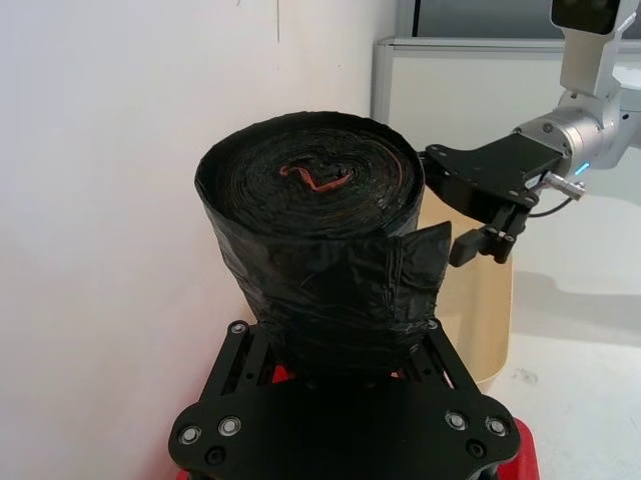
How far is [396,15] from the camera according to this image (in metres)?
1.253

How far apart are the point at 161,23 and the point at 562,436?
496mm

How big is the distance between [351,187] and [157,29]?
24.4 centimetres

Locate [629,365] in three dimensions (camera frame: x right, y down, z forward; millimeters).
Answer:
(355, 143, 446)

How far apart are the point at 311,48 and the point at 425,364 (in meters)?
0.540

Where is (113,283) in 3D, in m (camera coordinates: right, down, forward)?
(-0.134, 0.028, 0.255)

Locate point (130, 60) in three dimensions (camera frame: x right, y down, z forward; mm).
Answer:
(-118, -113, 245)

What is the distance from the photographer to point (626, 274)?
58.7 cm

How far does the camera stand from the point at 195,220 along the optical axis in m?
0.338

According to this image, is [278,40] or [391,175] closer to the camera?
[391,175]

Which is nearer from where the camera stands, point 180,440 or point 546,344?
point 180,440

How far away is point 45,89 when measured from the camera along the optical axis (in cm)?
19.3

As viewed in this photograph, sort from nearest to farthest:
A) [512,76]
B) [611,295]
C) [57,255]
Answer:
[57,255] < [611,295] < [512,76]

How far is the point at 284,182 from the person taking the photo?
96 mm

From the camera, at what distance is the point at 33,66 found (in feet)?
0.611

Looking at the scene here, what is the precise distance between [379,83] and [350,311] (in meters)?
1.071

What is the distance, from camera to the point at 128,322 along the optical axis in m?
0.273

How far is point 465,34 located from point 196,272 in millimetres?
1300

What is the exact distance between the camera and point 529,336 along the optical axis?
1.593ft

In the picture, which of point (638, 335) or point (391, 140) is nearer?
point (391, 140)

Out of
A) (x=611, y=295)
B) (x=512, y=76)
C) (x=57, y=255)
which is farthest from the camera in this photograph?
(x=512, y=76)

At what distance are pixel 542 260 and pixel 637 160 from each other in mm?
380

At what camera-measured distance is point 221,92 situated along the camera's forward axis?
13.86 inches
